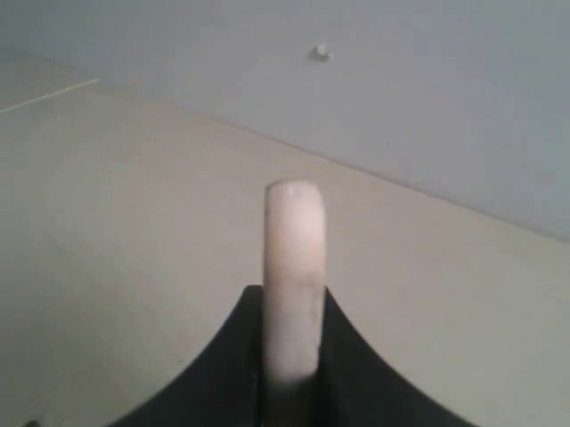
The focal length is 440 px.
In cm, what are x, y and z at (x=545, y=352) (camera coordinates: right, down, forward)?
(17.4, 10.4, 29.4)

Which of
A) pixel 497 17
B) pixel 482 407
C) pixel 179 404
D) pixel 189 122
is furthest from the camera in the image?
pixel 189 122

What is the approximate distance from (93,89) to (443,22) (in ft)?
2.040

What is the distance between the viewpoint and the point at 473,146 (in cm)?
39.4

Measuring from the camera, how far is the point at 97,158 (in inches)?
22.15

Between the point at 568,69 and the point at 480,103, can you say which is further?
the point at 480,103

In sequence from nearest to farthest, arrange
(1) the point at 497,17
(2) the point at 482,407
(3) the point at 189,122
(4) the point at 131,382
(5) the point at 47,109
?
(2) the point at 482,407, (4) the point at 131,382, (1) the point at 497,17, (3) the point at 189,122, (5) the point at 47,109

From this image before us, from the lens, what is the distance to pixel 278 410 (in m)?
0.086

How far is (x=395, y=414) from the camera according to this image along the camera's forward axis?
64 mm

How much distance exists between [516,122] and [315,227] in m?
0.340

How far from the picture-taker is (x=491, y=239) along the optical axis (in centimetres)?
38.7

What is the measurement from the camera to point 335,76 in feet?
1.495

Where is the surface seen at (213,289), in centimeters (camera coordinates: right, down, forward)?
(-5.8, 7.7, 36.3)

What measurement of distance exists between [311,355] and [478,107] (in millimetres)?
347

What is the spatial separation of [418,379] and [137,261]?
0.253m

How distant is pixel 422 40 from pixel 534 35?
0.086 m

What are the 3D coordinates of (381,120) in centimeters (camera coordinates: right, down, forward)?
(9.9, -7.6, 44.5)

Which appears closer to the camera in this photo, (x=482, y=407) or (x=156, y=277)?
(x=482, y=407)

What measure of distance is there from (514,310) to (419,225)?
11.1cm

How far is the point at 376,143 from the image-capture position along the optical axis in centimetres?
46.3

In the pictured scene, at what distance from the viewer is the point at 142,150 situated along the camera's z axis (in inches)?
22.50

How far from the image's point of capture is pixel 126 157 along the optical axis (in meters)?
0.559

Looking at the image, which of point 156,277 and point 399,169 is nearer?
point 156,277
